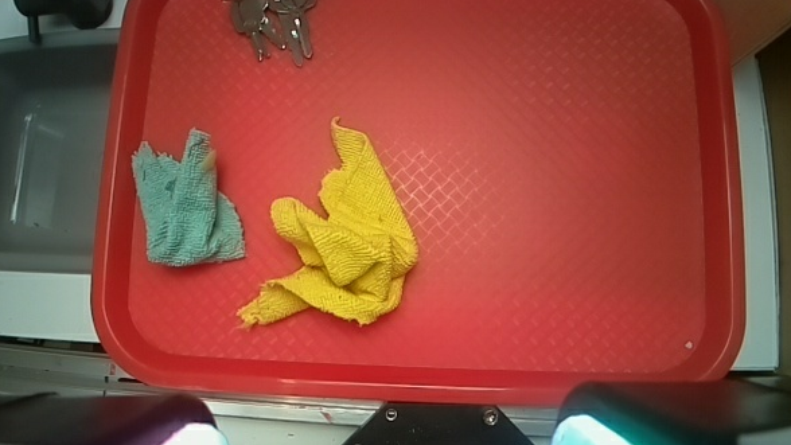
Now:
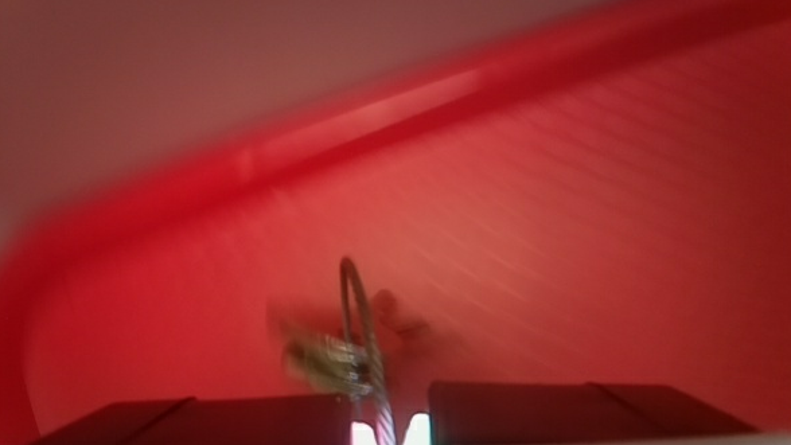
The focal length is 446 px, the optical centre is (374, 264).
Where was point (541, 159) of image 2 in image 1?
[441, 2]
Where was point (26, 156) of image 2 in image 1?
out of view
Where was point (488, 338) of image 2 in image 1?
[378, 71]
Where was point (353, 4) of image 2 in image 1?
out of view
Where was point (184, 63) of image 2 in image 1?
out of view
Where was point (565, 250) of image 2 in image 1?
[434, 48]
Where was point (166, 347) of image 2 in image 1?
[219, 16]
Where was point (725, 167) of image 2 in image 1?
[534, 44]
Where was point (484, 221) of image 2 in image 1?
[401, 17]
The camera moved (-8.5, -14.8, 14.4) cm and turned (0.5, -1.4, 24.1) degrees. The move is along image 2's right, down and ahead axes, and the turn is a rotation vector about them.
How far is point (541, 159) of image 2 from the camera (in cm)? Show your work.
Same point in image 1: (441, 2)
Lens distortion: too large to triangulate
Estimated depth ~ 16.1 cm
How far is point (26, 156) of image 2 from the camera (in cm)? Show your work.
Same point in image 1: out of view, so can't triangulate
Estimated depth ~ 16.1 cm
